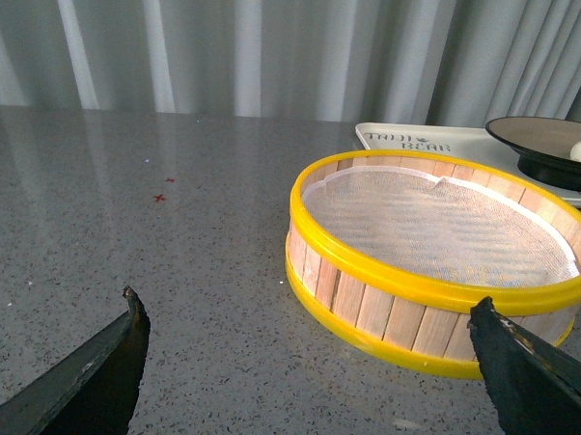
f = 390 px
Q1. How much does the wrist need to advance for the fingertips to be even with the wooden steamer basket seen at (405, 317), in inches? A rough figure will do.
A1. Around 4 in

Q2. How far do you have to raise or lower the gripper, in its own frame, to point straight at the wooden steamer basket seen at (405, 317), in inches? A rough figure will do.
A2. Down: 3 in

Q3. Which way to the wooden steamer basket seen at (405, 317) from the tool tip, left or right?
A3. Right

